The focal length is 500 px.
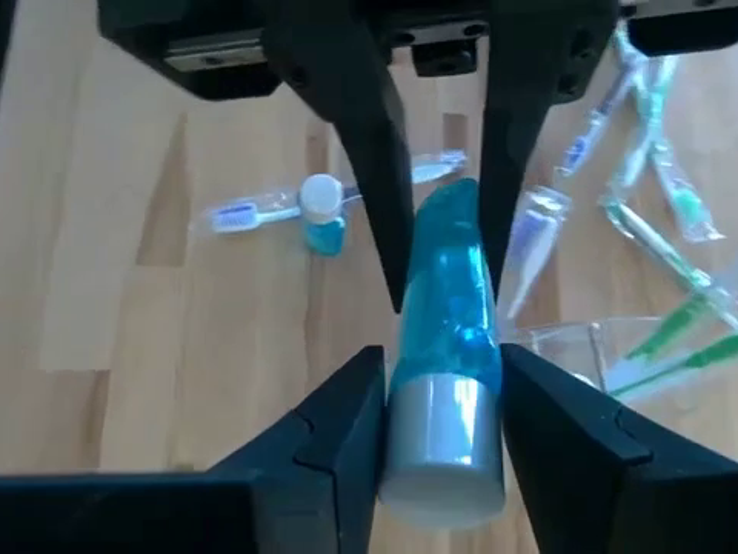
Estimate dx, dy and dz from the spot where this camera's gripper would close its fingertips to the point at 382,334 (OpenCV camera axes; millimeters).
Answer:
(-8, 21, 235)

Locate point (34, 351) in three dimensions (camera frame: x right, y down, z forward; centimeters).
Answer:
(-20.7, 4.6, 32.0)

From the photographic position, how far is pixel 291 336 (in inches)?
13.28

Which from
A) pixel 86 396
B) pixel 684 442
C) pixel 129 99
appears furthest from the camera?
pixel 129 99

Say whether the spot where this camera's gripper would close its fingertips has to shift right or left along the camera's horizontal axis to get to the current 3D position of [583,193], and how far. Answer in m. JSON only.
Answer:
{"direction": "right", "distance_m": 0.151}

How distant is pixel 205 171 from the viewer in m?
0.356

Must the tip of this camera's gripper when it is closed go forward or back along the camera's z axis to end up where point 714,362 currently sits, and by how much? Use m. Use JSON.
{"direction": "forward", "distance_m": 0.140}

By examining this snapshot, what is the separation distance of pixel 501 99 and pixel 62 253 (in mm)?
320

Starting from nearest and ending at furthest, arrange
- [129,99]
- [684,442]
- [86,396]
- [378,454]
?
[684,442] → [378,454] → [86,396] → [129,99]

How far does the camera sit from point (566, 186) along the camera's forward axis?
0.378m

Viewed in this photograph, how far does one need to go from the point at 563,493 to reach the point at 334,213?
0.716 feet

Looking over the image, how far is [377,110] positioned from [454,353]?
0.211 feet

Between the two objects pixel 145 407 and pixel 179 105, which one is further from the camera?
pixel 179 105

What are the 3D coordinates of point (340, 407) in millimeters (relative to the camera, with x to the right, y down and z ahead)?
(-4, 19, 75)

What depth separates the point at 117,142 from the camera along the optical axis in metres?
0.354

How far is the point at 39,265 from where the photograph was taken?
33.2 cm

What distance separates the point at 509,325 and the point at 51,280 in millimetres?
305

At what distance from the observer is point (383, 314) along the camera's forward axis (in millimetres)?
346

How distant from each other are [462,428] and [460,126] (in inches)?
13.30

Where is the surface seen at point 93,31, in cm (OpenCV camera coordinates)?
(-19.9, -17.7, 37.0)

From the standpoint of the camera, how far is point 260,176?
0.358m

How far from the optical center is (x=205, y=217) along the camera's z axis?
349 mm

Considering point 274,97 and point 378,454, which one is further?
point 274,97

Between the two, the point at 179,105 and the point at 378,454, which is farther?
the point at 179,105

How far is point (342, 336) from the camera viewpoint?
1.116ft

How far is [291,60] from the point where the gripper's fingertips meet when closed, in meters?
0.079

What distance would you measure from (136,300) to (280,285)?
9.3 centimetres
